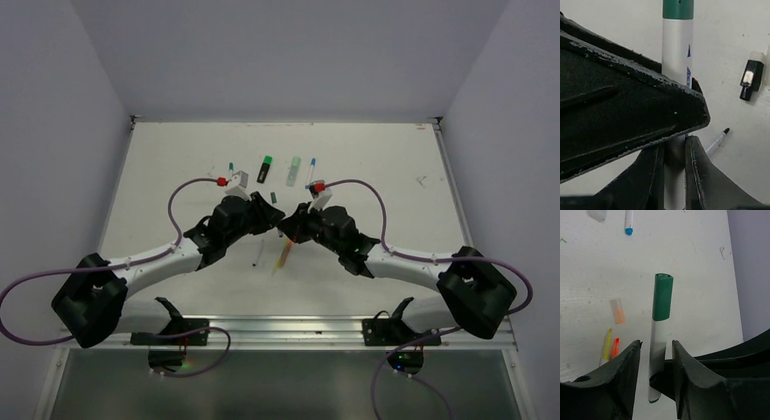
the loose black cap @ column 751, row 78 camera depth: 0.265 metres.
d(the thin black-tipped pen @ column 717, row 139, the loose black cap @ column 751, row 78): 0.058 metres.
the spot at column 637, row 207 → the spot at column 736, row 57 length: 0.237 metres.
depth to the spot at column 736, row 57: 0.292 metres.
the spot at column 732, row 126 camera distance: 0.277 metres.
